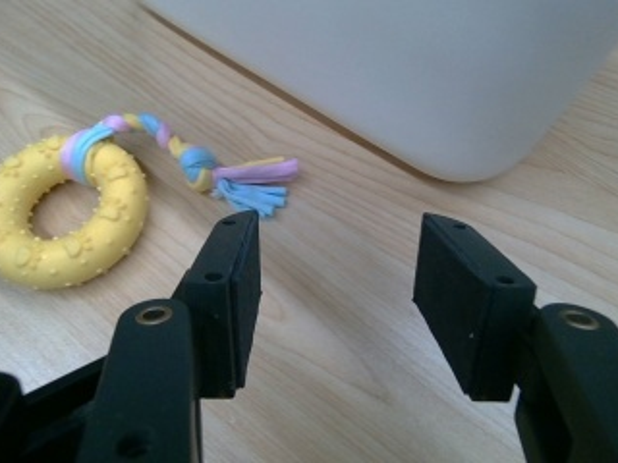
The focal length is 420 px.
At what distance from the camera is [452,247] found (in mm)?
88

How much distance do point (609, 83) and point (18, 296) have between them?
30.2 cm

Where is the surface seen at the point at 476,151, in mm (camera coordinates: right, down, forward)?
(67, -32, 169)

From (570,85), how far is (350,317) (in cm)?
11.8

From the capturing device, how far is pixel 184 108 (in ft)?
0.699

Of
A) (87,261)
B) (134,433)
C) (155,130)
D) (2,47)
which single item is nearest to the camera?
(134,433)

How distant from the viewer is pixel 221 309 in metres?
0.074

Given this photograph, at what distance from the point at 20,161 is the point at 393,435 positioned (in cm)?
18.2

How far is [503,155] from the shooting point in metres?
0.172

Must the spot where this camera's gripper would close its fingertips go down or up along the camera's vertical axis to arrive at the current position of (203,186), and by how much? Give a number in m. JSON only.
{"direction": "up", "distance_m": 0.026}

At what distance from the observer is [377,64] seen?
16.6 cm

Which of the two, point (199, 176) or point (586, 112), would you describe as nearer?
point (199, 176)

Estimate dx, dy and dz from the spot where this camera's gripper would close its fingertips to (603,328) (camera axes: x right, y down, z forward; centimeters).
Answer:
(3.9, 0.9, -4.6)

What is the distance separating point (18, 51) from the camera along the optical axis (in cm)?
23.3

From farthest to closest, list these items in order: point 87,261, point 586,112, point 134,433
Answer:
point 586,112 → point 87,261 → point 134,433

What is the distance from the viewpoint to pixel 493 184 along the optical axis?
0.634 feet

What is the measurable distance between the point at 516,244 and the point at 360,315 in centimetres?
7.5

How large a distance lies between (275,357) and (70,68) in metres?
0.193

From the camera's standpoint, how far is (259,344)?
0.160 meters

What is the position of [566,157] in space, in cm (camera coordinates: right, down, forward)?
(12.3, -3.5, 20.0)

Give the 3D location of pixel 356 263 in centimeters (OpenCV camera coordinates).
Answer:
(2.0, 1.3, 17.5)

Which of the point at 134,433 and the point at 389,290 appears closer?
the point at 134,433

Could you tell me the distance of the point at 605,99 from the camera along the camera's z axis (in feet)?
0.715

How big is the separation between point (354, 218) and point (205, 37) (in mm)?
128

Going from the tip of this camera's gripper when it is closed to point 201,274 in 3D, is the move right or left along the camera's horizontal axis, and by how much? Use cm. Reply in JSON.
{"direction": "left", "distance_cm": 2.7}

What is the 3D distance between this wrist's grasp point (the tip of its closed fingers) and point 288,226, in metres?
0.073
